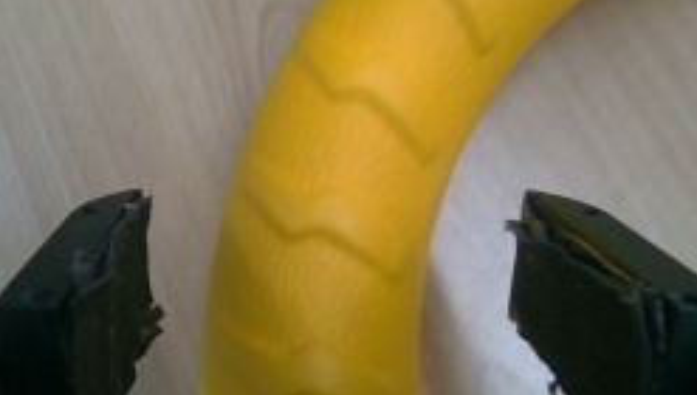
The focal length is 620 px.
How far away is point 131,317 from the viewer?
0.085 m

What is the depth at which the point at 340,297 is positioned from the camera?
0.104m

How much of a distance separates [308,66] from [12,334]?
0.069 m

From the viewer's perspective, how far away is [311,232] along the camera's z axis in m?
0.105

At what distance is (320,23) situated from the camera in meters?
0.116

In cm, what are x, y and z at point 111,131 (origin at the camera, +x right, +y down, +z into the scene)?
(-5.9, -1.6, 14.6)

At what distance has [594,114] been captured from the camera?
15.2 cm

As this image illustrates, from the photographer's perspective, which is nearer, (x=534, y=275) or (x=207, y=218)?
(x=534, y=275)

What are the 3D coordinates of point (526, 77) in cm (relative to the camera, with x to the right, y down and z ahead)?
(4.2, -2.9, 15.3)

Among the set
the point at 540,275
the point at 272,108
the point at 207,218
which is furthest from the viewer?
the point at 207,218

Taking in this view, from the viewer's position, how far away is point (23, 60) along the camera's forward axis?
5.85 inches

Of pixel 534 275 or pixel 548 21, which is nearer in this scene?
pixel 534 275

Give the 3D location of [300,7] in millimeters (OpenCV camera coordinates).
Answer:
(-12, -48, 154)

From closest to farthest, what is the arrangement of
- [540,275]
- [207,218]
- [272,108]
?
[540,275]
[272,108]
[207,218]

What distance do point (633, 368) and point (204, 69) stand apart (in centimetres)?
11.4

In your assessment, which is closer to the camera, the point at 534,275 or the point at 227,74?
the point at 534,275

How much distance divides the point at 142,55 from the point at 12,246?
0.057 metres

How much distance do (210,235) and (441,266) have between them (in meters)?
0.054

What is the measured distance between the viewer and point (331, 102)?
109mm

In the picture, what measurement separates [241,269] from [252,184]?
1.6 cm

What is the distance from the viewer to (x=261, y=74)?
0.150 metres

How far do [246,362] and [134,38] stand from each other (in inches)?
3.59

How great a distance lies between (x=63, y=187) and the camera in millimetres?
143
